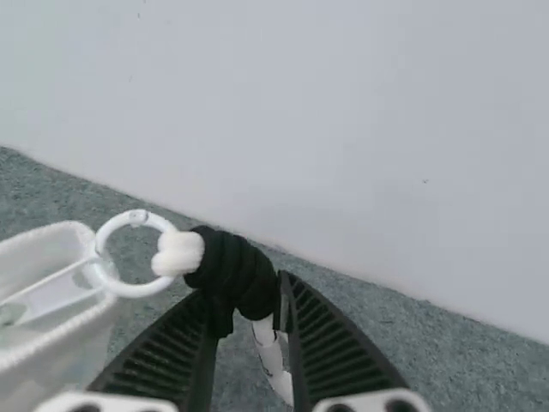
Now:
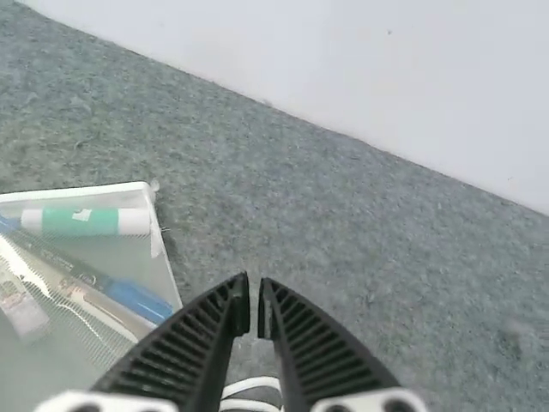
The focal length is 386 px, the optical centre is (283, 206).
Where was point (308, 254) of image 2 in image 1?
out of view
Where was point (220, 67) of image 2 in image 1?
[208, 207]
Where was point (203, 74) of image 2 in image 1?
[190, 214]
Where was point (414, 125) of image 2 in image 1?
[442, 265]
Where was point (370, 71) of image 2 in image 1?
[383, 212]
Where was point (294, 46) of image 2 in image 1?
[291, 188]
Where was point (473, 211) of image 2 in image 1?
[524, 372]
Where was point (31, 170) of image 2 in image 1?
out of view
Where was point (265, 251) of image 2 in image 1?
out of view
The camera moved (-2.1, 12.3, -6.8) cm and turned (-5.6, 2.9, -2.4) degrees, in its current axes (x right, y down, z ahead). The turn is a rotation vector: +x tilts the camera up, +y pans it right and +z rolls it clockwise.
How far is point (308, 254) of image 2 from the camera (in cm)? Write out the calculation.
In image 1: out of view, so can't triangulate
Estimated depth: about 33.8 cm
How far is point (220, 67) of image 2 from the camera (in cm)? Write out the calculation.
In image 1: (208, 207)
Lens distortion: small
With the camera's turn undone = (208, 207) rotated by (5.6, -2.9, 2.4) degrees = (188, 165)
Disparity in y = 165 - 67 = 98 px
Pixels from centre = 165 - 206 = -41 px
Depth = (focal length * move down - pixels from centre * move ahead) / disparity = (386 * 12.3 - (-41) * (-6.8)) / 98 = (4747.8 - 278.8) / 98 = 4469 / 98 = 45.6 cm
